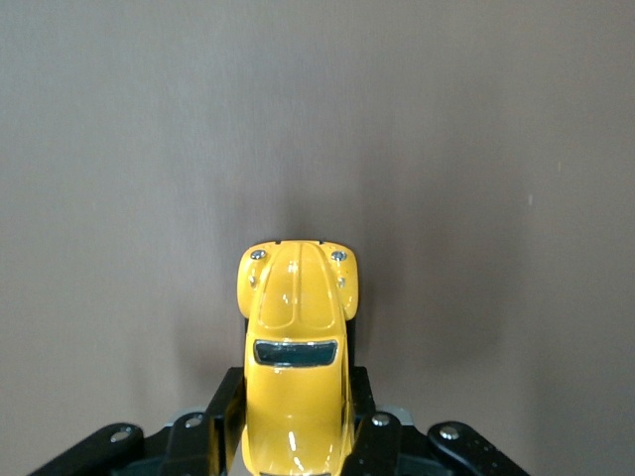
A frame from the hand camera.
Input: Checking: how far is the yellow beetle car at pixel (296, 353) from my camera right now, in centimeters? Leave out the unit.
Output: 13.7
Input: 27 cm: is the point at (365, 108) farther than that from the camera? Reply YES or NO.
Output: NO.
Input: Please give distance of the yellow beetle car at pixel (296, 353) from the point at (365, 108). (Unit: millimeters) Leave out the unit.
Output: 101
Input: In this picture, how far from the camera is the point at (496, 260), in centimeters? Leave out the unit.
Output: 16.6
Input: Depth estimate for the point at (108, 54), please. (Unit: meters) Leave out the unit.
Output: 0.155
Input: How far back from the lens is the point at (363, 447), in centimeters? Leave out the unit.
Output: 9.8
